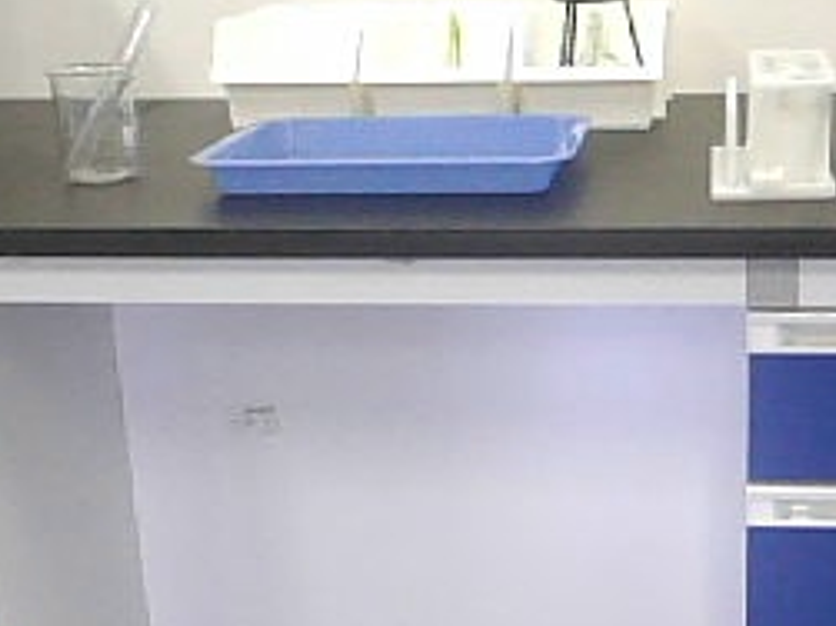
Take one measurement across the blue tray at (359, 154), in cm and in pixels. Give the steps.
Actual span ≈ 33.1 cm
Edge pixels: (194, 156), (577, 152)
Apparent span = √((577 − 194)² + (156 − 152)²) = 383 px
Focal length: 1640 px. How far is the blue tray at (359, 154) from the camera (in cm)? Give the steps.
Distance = focal length × actual span / apparent span = 1640 × 33.1 / 383 = 141.7 cm
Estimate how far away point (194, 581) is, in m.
1.828
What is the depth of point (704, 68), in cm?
193.9
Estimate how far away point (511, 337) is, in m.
1.695
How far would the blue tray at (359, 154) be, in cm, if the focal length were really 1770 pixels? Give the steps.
Distance = focal length × actual span / apparent span = 1770 × 33.1 / 383 = 153.0 cm
